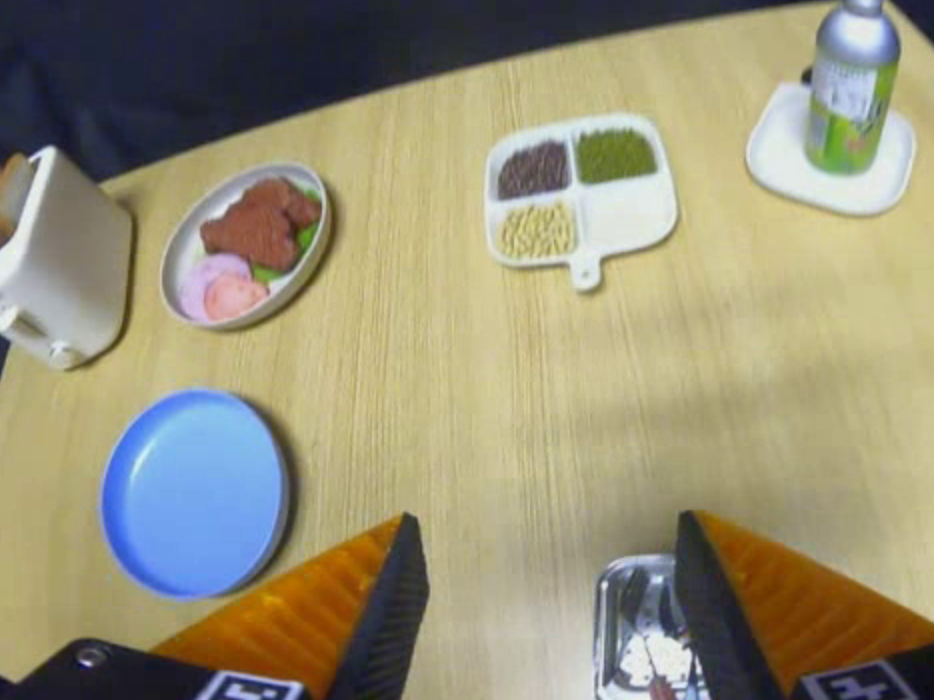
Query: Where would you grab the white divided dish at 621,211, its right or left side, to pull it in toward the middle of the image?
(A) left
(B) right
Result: (A)
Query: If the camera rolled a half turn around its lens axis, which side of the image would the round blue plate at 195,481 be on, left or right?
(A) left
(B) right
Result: (B)
